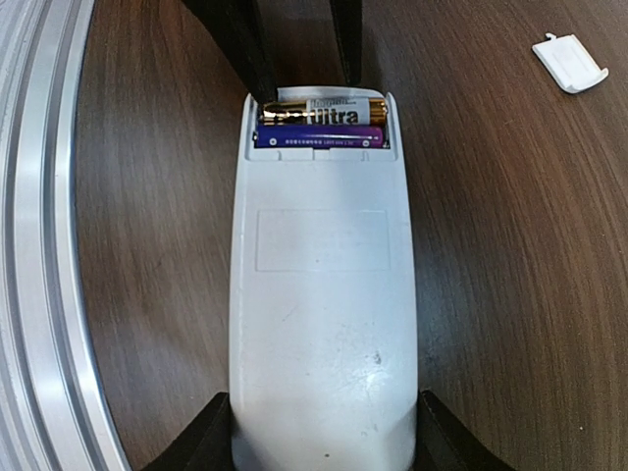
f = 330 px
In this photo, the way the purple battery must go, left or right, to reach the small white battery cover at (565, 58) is right.
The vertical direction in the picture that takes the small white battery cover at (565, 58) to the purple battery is down.
